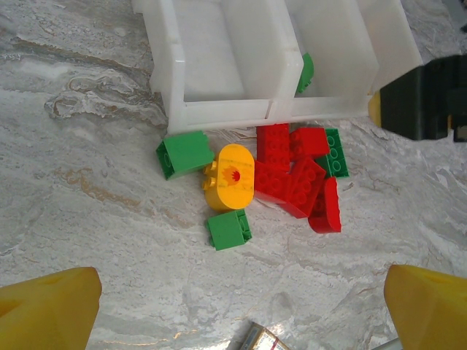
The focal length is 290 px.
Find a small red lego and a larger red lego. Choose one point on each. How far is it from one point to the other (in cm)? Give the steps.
Small red lego: at (325, 218), depth ≈ 31.6 cm
Larger red lego: at (307, 174), depth ≈ 32.4 cm
Gap across the image ≈ 5.1 cm
Depth gap = 32.4 − 31.6 = 0.8 cm
Straight-line distance = √(gap across the image² + depth gap²) = √(5.1² + 0.8²) = 5.2 cm
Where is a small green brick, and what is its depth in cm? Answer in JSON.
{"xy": [333, 163], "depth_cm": 34.0}
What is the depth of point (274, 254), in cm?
30.6
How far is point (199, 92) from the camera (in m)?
0.307
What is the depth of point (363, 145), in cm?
41.6
